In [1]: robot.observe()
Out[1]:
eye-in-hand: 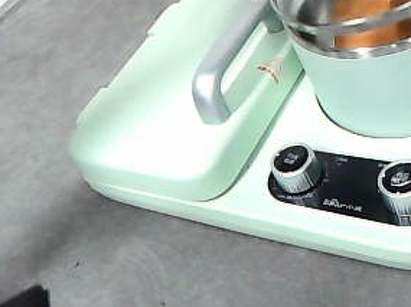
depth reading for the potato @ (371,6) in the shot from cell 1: 0.438 m
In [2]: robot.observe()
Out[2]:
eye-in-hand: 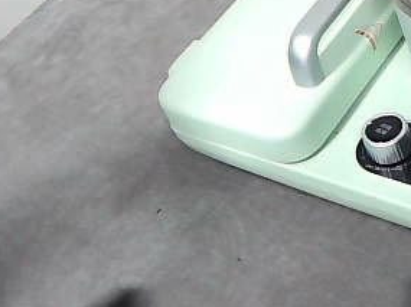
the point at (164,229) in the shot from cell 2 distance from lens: 0.576 m
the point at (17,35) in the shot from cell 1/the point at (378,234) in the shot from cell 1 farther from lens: the point at (17,35) in the shot from cell 1
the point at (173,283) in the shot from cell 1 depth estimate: 0.531 m
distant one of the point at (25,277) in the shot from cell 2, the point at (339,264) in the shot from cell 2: the point at (25,277) in the shot from cell 2
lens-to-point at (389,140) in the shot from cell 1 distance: 0.461 m
